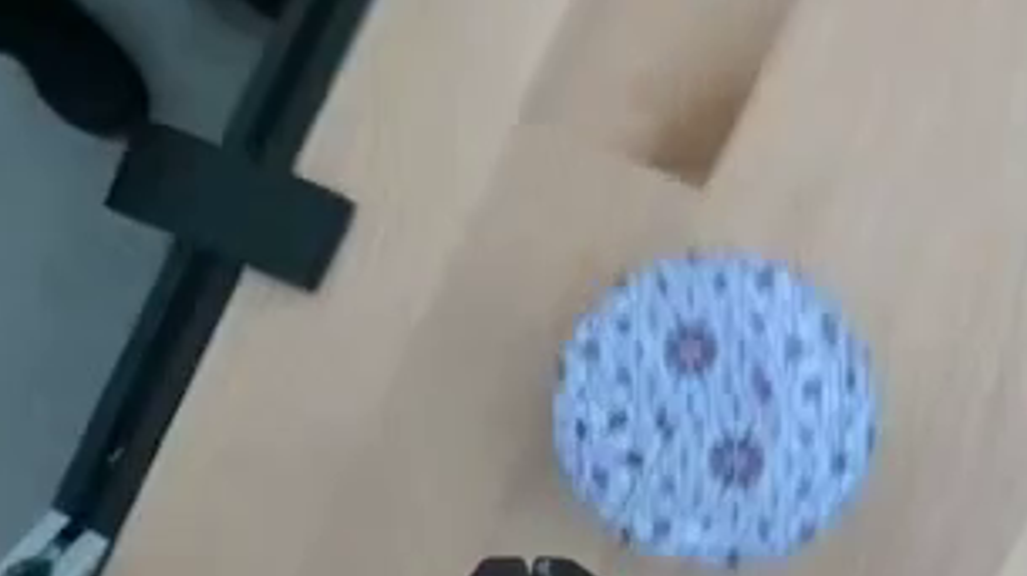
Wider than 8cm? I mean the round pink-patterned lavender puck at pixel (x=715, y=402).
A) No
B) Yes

A

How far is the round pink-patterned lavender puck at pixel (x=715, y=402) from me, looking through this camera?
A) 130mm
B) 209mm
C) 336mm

B

